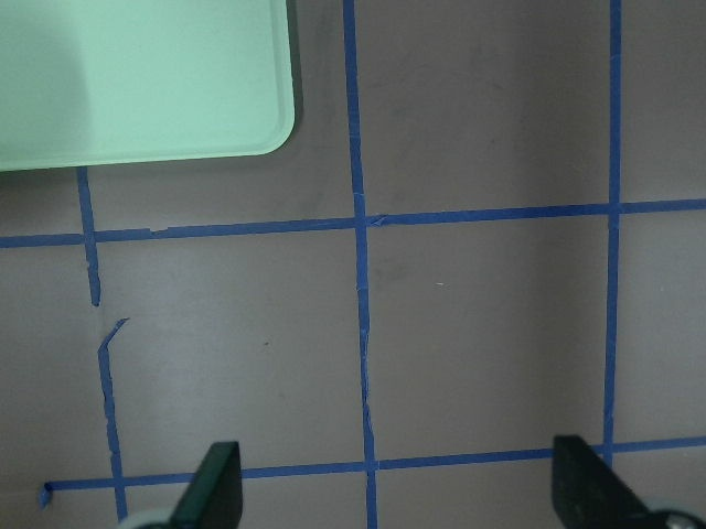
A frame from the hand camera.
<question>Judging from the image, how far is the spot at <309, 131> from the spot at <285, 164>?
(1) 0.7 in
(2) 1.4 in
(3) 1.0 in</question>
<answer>(2) 1.4 in</answer>
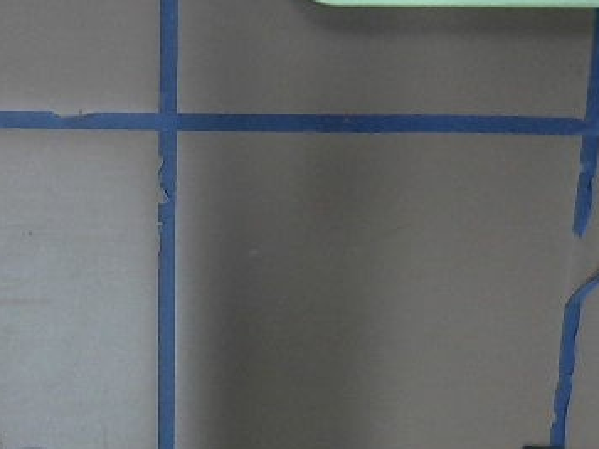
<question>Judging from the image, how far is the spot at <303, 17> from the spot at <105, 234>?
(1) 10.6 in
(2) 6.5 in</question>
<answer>(2) 6.5 in</answer>
